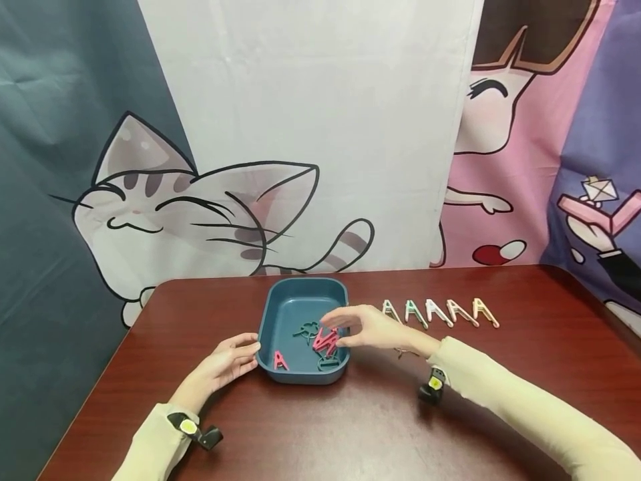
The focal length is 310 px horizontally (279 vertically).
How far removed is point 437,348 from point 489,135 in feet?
1.43

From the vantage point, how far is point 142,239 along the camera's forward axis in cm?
70.7

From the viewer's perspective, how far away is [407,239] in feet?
2.42

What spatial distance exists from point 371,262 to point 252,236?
0.981 feet

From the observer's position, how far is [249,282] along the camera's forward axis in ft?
2.62

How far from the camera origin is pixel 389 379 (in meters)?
0.55

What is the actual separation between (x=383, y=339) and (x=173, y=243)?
535 millimetres

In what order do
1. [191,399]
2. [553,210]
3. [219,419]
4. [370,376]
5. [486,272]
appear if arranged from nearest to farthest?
[191,399] → [219,419] → [370,376] → [553,210] → [486,272]

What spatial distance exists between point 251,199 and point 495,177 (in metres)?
0.50

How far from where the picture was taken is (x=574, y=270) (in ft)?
2.42

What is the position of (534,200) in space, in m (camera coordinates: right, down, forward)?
(0.442, -0.091, 0.684)

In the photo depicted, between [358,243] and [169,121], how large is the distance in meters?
0.48

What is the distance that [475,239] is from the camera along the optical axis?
0.74m

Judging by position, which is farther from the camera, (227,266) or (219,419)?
(227,266)

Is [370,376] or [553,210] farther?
[553,210]

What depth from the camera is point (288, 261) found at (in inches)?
30.54

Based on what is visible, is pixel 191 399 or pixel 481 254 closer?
pixel 191 399

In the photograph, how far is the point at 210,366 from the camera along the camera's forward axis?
47.9 cm

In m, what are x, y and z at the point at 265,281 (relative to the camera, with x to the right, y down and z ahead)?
(-0.143, 0.118, 0.794)

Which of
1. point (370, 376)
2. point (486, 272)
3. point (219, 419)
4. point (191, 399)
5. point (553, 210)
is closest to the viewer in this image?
point (191, 399)

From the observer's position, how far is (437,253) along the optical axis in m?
0.77

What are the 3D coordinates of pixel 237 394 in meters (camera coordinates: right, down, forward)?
(-0.145, 0.298, 0.533)

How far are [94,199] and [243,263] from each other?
0.36 m
